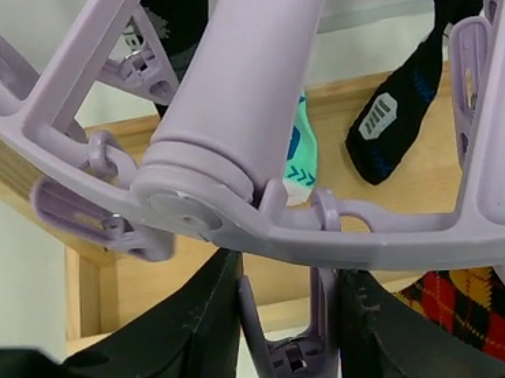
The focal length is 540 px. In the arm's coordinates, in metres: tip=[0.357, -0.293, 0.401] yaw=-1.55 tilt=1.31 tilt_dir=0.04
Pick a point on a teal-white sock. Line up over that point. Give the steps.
Teal-white sock: pixel (300, 169)
Spot straight below the gripper: (286, 260)
Offset right in the picture ~ -0.009 m, after correcting for the viewing angle (in raw pixels, the point is right of the landing spot)
Offset up in the picture ~ 0.199 m
Picture right, in the arm's axes = (cos(yaw), sin(yaw)) = (cos(-1.55), sin(-1.55)) = (0.021, -1.000)
Picture up, in the arm's axes = (-sin(yaw), cos(yaw)) = (1.000, 0.021)
Move = offset right * picture right + offset up * picture up = -0.009 * (0.021, -1.000) + 0.199 * (1.000, 0.021) = (0.199, 0.013) m
New position = tip + move = (0.357, -0.293) + (0.199, 0.013) = (0.556, -0.280) m
Distance to move = sqrt(0.199**2 + 0.013**2) = 0.199 m
Lined up to begin with (within 0.02 m)? 0.199 >= 0.02, so no
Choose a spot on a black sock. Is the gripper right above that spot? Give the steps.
Black sock: pixel (382, 133)
Spot straight below the gripper: (286, 260)
Offset right in the picture ~ 0.074 m
Offset up in the picture ~ 0.236 m
Picture right, in the arm's axes = (cos(yaw), sin(yaw)) = (cos(-1.55), sin(-1.55)) = (0.021, -1.000)
Picture up, in the arm's axes = (-sin(yaw), cos(yaw)) = (1.000, 0.021)
Move = offset right * picture right + offset up * picture up = 0.074 * (0.021, -1.000) + 0.236 * (1.000, 0.021) = (0.238, -0.069) m
New position = tip + move = (0.357, -0.293) + (0.238, -0.069) = (0.595, -0.362) m
Distance to move = sqrt(0.238**2 + (-0.069)**2) = 0.248 m
Lined up (within 0.02 m)? 0.248 >= 0.02, so no
